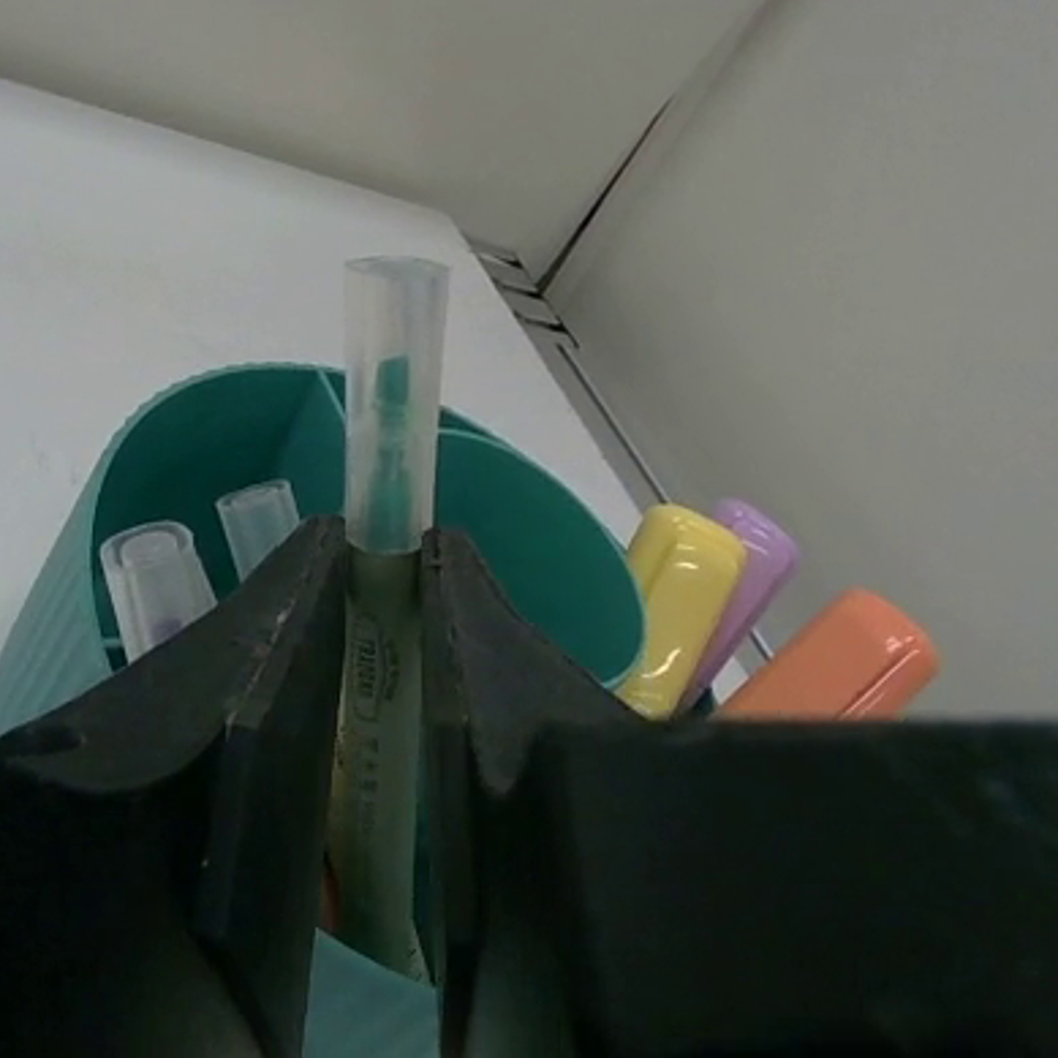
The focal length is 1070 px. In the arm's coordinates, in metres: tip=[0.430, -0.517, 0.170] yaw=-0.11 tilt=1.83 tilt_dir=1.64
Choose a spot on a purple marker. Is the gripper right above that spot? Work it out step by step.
Purple marker: pixel (752, 561)
Spot straight below the gripper: (379, 542)
Offset right in the image ≈ 0.094 m
Offset up in the image ≈ 0.061 m
Image right, in the arm's axes = (cos(yaw), sin(yaw)) = (cos(-0.11), sin(-0.11)) = (0.994, -0.110)
Image up, in the arm's axes = (-sin(yaw), cos(yaw)) = (0.110, 0.994)
Move = offset right * image right + offset up * image up = 0.094 * (0.994, -0.110) + 0.061 * (0.110, 0.994) = (0.100, 0.050) m
Goal = tip + move = (0.430, -0.517) + (0.100, 0.050) = (0.530, -0.467) m
Distance to move = sqrt(0.100^2 + 0.050^2) = 0.112 m
Lined up (within 0.02 m)? 0.112 >= 0.02, so no
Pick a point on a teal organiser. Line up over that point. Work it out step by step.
Teal organiser: pixel (199, 471)
Spot straight below the gripper: (379, 542)
Offset right in the image ≈ -0.013 m
Offset up in the image ≈ 0.076 m
Image right, in the arm's axes = (cos(yaw), sin(yaw)) = (cos(-0.11), sin(-0.11)) = (0.994, -0.110)
Image up, in the arm's axes = (-sin(yaw), cos(yaw)) = (0.110, 0.994)
Move = offset right * image right + offset up * image up = -0.013 * (0.994, -0.110) + 0.076 * (0.110, 0.994) = (-0.005, 0.077) m
Goal = tip + move = (0.430, -0.517) + (-0.005, 0.077) = (0.425, -0.440) m
Distance to move = sqrt((-0.005)^2 + 0.077^2) = 0.077 m
Already lined up (within 0.02 m)? 0.077 >= 0.02, so no
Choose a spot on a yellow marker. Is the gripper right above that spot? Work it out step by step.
Yellow marker: pixel (678, 605)
Spot straight below the gripper: (379, 542)
Offset right in the image ≈ 0.077 m
Offset up in the image ≈ 0.047 m, ignoring height (the point only appears below the landing spot because of the viewpoint)
Image right, in the arm's axes = (cos(yaw), sin(yaw)) = (cos(-0.11), sin(-0.11)) = (0.994, -0.110)
Image up, in the arm's axes = (-sin(yaw), cos(yaw)) = (0.110, 0.994)
Move = offset right * image right + offset up * image up = 0.077 * (0.994, -0.110) + 0.047 * (0.110, 0.994) = (0.082, 0.038) m
Goal = tip + move = (0.430, -0.517) + (0.082, 0.038) = (0.512, -0.479) m
Distance to move = sqrt(0.082^2 + 0.038^2) = 0.090 m
Lined up (within 0.02 m)? 0.090 >= 0.02, so no
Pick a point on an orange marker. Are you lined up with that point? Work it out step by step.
Orange marker: pixel (839, 662)
Spot straight below the gripper: (379, 542)
Offset right in the image ≈ 0.103 m
Offset up in the image ≈ 0.033 m, ignoring height (the point only appears below the landing spot because of the viewpoint)
Image right, in the arm's axes = (cos(yaw), sin(yaw)) = (cos(-0.11), sin(-0.11)) = (0.994, -0.110)
Image up, in the arm's axes = (-sin(yaw), cos(yaw)) = (0.110, 0.994)
Move = offset right * image right + offset up * image up = 0.103 * (0.994, -0.110) + 0.033 * (0.110, 0.994) = (0.106, 0.021) m
Goal = tip + move = (0.430, -0.517) + (0.106, 0.021) = (0.536, -0.496) m
Distance to move = sqrt(0.106^2 + 0.021^2) = 0.108 m
Lined up (within 0.02 m)? 0.108 >= 0.02, so no
